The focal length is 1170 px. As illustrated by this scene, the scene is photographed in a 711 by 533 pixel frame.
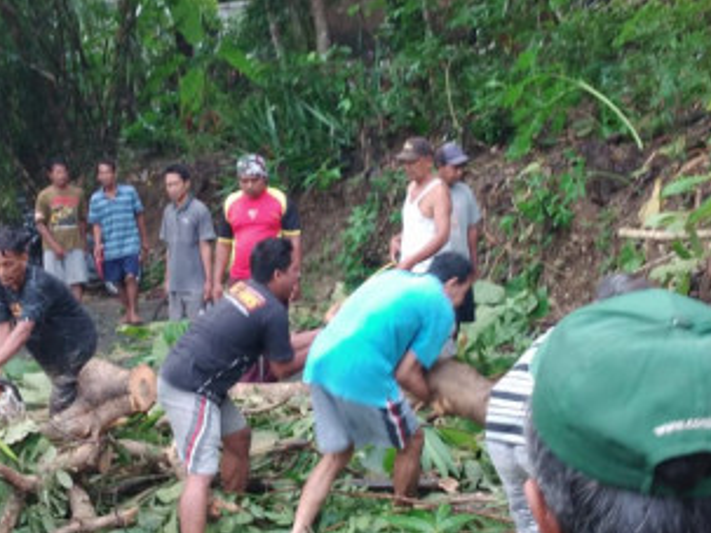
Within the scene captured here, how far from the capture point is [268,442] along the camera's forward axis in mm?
6315

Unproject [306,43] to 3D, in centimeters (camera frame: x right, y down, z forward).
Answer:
(-64, -292, 1516)

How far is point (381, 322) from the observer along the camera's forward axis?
16.9ft

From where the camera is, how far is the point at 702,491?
4.17ft

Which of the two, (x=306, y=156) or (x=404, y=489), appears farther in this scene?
(x=306, y=156)

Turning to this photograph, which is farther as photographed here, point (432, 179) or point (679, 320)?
point (432, 179)

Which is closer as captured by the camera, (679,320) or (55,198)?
(679,320)

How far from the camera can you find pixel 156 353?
26.3ft

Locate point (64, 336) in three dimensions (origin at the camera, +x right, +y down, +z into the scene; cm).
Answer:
(-157, 38, 630)

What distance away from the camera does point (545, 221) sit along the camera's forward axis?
9842 millimetres

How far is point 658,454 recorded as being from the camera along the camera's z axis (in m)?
1.24

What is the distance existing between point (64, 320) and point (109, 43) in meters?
11.4

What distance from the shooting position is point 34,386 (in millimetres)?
7150

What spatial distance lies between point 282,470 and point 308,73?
8018 mm

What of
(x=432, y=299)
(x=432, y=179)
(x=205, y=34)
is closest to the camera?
(x=432, y=299)

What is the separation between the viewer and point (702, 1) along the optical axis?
11.2 metres

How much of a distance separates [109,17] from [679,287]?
11.6 meters

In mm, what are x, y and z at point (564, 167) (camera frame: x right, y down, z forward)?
(1798, -851, 10063)

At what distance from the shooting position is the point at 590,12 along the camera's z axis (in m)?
11.3

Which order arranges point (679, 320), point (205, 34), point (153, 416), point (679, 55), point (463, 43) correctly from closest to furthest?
point (679, 320) → point (153, 416) → point (679, 55) → point (463, 43) → point (205, 34)

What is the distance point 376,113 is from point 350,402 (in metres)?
8.03

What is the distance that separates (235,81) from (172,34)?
1.31 meters

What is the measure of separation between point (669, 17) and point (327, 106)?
4368 mm
